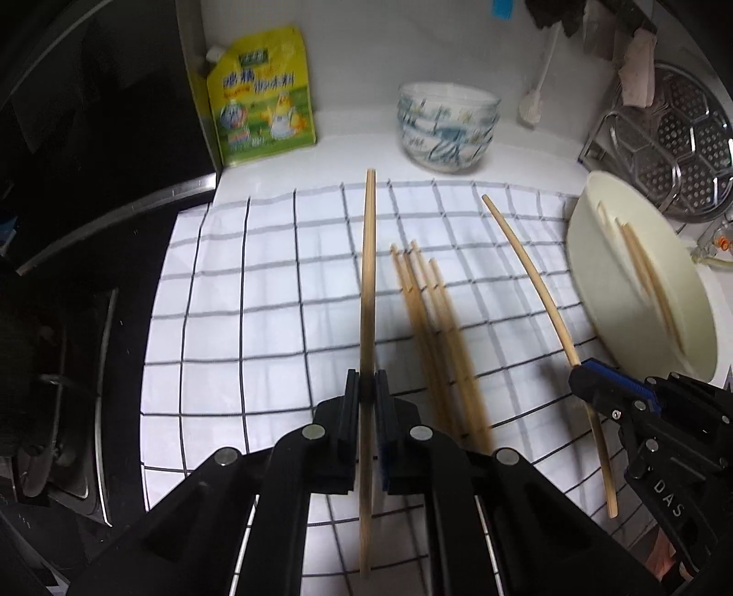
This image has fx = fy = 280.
Measured from the camera, the farther of point (161, 273) and point (587, 429) is point (161, 273).
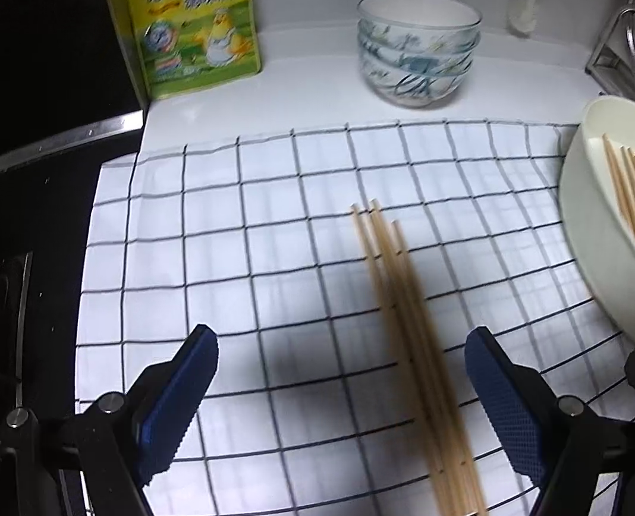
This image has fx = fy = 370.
Measured from the camera, the farther of point (254, 414) and point (260, 239) is point (260, 239).
